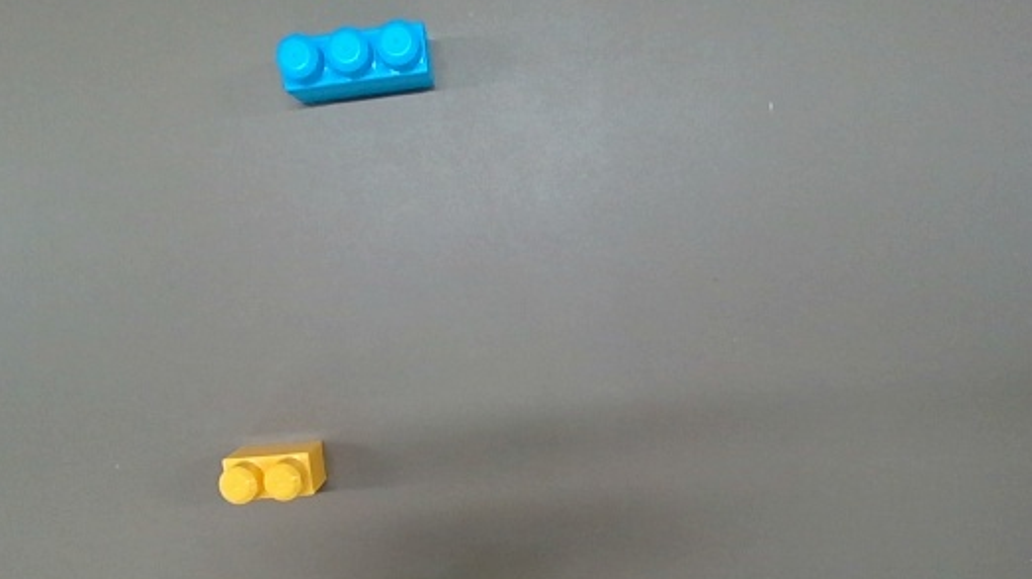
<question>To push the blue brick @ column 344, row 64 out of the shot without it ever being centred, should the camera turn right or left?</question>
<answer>right</answer>
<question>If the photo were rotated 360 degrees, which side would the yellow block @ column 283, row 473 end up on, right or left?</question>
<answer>left</answer>
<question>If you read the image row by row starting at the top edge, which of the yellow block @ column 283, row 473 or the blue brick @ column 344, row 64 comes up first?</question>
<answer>the blue brick</answer>
